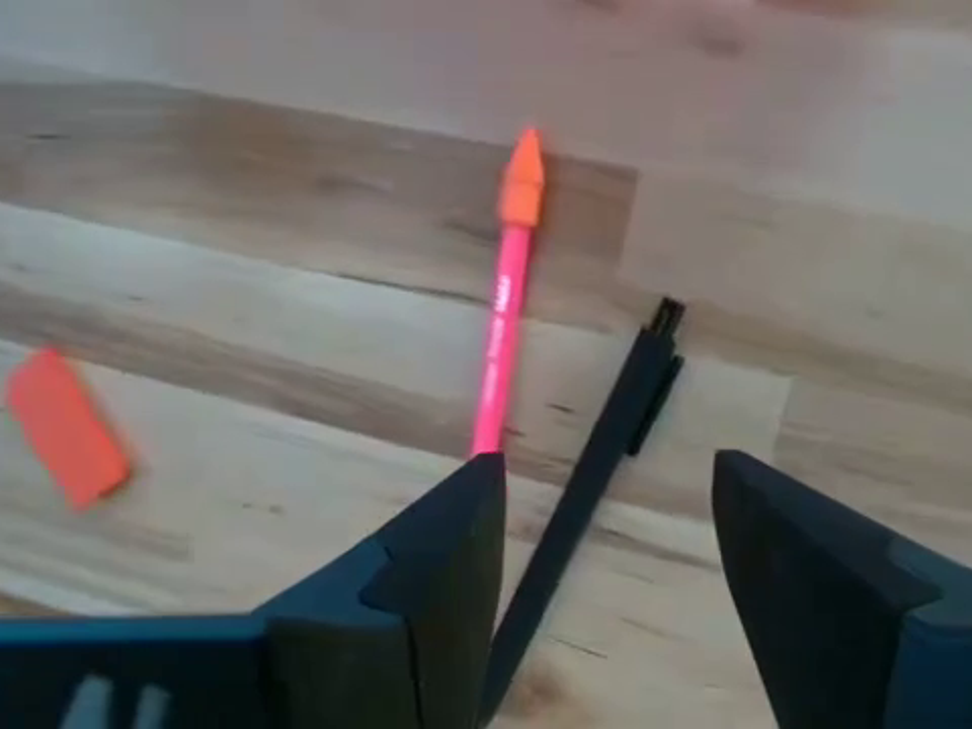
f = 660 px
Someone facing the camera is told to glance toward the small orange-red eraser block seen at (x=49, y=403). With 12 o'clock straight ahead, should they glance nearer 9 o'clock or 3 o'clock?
3 o'clock.
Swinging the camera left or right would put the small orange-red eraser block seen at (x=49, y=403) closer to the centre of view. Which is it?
Left.
